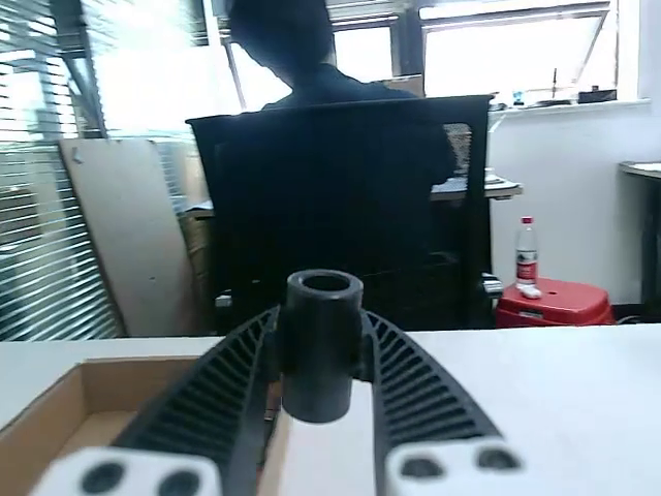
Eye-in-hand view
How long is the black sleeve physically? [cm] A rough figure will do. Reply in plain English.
It measures roughly 4 centimeters.
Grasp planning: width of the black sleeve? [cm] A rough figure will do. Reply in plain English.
2 centimeters
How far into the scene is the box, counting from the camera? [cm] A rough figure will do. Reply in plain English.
Close to 29 centimeters.
